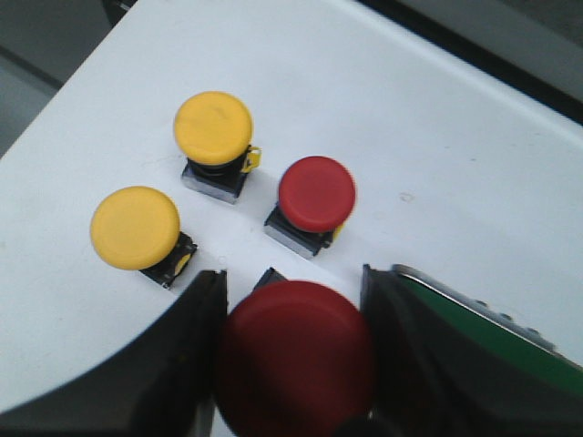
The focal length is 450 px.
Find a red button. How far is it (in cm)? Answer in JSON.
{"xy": [296, 356], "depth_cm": 10.2}
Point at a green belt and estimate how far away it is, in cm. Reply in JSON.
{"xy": [510, 350], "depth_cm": 20.5}
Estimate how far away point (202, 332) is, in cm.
9.3
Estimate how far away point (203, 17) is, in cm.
32.1
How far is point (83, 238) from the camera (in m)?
0.266
